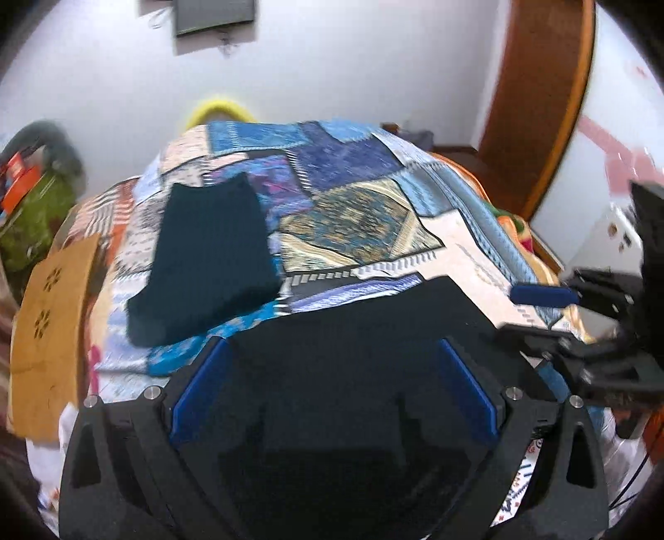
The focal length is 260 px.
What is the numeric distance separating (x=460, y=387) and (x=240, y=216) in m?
0.399

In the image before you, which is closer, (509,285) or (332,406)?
(332,406)

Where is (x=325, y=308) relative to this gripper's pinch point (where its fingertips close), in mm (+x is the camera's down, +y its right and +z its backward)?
(5, -7, -115)

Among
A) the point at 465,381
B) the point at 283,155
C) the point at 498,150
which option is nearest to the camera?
the point at 465,381

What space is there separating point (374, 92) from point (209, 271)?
1.574 meters

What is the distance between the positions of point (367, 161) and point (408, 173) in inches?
3.74

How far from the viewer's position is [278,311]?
267 millimetres

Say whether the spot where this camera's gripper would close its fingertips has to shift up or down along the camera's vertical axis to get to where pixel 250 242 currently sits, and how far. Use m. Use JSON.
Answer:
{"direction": "up", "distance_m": 0.071}

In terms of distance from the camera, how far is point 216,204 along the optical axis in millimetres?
427

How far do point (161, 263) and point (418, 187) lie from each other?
1.567 ft

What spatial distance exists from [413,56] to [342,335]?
5.959 ft

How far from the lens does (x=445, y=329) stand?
221 millimetres

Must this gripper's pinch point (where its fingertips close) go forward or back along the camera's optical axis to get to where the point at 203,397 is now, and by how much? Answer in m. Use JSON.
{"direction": "back", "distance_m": 0.054}

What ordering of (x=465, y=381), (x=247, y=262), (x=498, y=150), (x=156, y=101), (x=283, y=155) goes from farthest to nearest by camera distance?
(x=498, y=150) → (x=156, y=101) → (x=283, y=155) → (x=247, y=262) → (x=465, y=381)

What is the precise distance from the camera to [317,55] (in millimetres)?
1033

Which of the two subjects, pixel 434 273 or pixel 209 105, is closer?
pixel 434 273

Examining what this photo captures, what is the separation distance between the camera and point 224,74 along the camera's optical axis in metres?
0.926

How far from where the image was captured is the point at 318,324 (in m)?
0.227

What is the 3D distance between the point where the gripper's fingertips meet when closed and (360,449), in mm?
96

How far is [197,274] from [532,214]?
1.615m

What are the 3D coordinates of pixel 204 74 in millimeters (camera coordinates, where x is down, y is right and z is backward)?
(-965, -642, -877)

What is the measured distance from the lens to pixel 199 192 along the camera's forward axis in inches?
17.65

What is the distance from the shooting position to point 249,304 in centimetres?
30.4

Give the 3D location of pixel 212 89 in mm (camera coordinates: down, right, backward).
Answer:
(-912, -615, -962)

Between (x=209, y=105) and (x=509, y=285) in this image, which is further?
(x=209, y=105)

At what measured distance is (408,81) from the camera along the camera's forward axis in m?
1.331

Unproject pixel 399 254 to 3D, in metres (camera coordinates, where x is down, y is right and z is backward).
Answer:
(-0.020, 0.092, -0.345)
